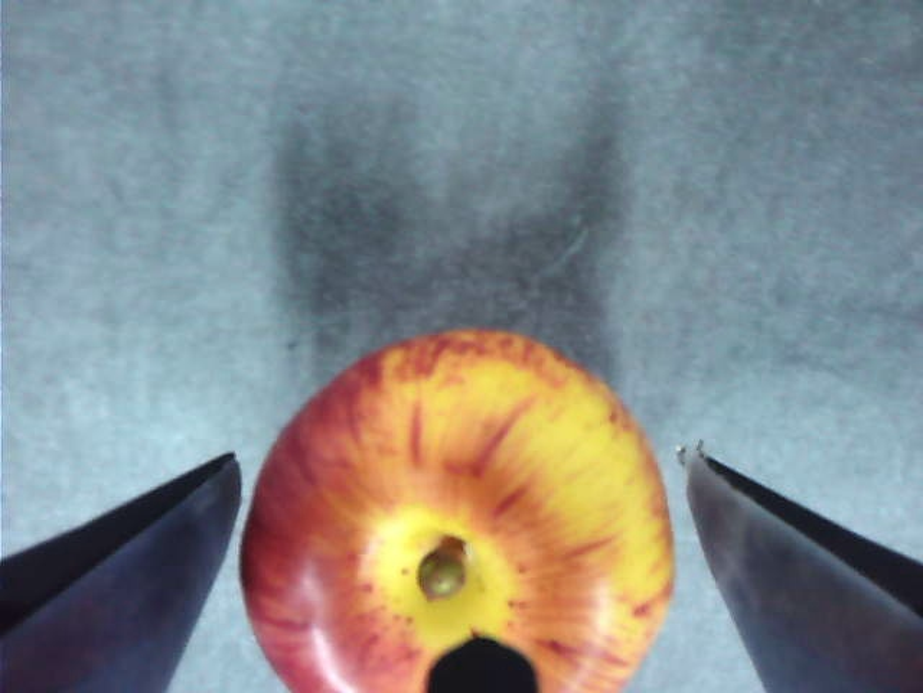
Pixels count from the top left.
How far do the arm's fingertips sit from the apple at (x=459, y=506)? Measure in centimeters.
4

